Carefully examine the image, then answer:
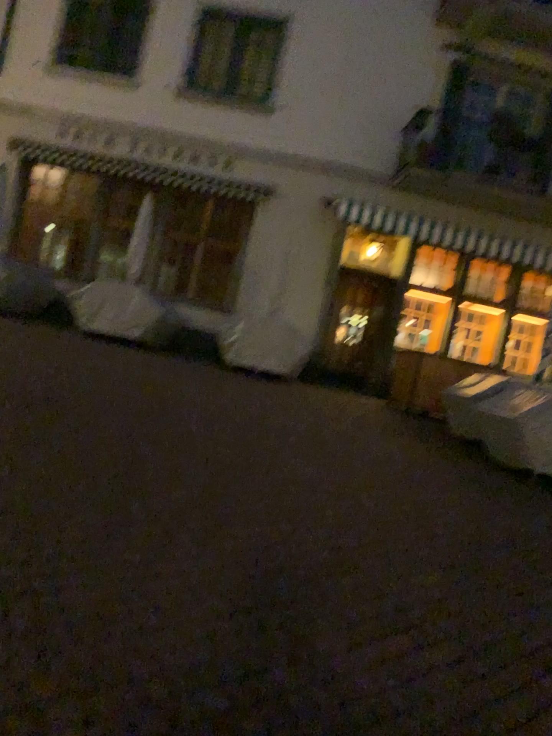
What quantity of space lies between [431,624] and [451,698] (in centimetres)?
55

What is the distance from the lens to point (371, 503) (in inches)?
155

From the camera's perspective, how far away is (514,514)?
4332 mm

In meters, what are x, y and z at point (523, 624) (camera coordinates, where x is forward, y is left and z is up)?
(2.81, -1.14, -1.21)

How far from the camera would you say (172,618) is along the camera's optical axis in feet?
7.50

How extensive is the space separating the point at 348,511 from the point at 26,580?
2.03 m

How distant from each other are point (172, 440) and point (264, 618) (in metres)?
1.92

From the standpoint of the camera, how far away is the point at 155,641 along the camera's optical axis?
214 cm

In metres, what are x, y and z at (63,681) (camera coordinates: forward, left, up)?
(1.83, 0.63, -0.96)

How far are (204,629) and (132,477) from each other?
4.39 feet

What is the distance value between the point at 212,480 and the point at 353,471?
1.20m

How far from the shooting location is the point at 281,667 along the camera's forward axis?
2107 millimetres

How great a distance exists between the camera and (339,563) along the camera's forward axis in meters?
3.13

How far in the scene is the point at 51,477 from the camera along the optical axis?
3.16 meters

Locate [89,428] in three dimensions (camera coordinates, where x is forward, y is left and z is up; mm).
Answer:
(3896, 1184, -435)

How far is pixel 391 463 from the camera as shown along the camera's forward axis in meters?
4.91

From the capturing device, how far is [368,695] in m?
2.10
